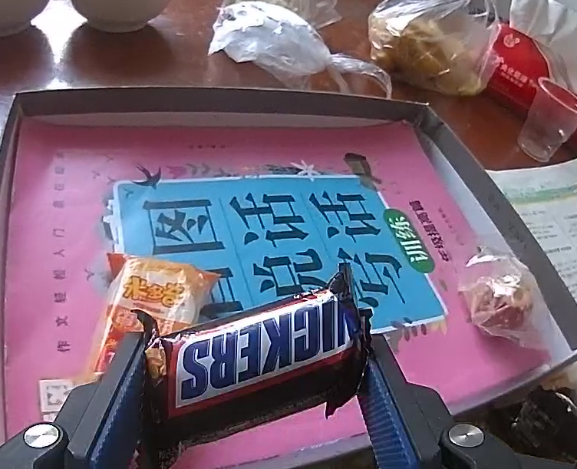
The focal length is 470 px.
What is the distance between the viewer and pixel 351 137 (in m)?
0.34

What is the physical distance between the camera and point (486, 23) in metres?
0.46

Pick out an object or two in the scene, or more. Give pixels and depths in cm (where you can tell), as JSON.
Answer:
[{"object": "orange snack packet", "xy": [156, 298], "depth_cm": 18.6}, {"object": "grey tray", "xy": [192, 99], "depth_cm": 29.2}, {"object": "small clear-wrapped red sweet", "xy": [499, 298]}]

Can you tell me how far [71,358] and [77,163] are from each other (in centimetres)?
12.1

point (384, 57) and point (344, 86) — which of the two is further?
point (384, 57)

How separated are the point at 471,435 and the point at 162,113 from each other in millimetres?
266

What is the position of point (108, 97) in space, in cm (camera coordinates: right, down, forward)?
(-10.9, -8.4, 26.7)

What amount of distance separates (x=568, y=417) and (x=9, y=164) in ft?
0.99

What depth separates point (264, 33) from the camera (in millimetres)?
372

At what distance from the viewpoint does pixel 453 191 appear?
330 mm

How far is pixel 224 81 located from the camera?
15.23 inches

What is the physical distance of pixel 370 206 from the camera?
30.1 centimetres

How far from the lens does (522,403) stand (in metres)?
0.20

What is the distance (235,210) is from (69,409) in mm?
189

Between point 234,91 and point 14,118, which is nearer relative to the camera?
point 14,118

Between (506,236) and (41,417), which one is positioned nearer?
(41,417)

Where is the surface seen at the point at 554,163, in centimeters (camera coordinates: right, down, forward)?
(29.5, -7.6, 46.2)

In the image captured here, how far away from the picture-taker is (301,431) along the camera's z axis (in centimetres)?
18.8
